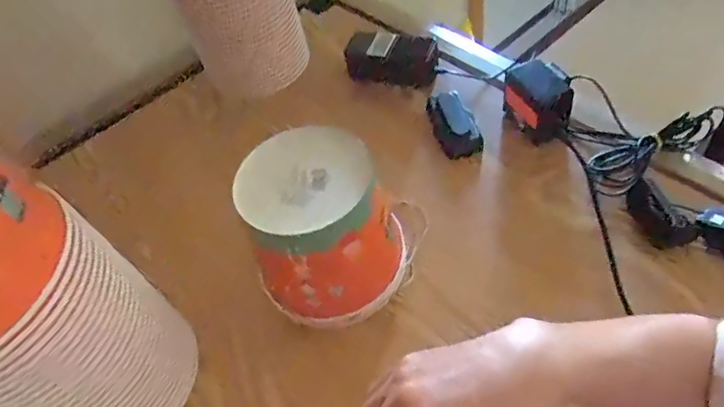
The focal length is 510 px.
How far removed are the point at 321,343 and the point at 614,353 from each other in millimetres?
286

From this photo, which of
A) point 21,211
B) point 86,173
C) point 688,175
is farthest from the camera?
point 86,173

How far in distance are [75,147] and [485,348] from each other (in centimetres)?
70.9

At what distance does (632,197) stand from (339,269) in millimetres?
326

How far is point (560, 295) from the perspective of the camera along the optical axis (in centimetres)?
53.4

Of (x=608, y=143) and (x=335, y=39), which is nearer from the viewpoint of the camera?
(x=608, y=143)

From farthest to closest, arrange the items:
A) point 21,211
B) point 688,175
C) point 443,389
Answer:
point 688,175 > point 21,211 > point 443,389

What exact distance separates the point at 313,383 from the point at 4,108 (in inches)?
26.74

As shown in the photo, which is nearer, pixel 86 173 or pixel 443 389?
pixel 443 389

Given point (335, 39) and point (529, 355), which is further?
point (335, 39)

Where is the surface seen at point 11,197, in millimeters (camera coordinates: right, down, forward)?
(-227, -4, 328)

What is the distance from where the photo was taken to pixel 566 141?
600mm

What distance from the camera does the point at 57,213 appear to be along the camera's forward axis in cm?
37.3

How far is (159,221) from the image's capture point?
2.865 ft

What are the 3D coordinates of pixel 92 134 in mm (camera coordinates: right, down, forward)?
(-414, -106, 780)

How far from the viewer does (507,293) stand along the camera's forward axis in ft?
1.79

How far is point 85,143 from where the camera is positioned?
2.546 ft

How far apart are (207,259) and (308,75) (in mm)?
384

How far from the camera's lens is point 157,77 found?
0.80m

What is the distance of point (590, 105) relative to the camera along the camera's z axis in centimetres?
67.0

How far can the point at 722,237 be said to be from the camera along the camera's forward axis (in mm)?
492

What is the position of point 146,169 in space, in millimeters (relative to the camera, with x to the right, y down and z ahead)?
(-359, -57, 845)

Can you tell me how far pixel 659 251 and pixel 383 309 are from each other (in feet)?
0.93
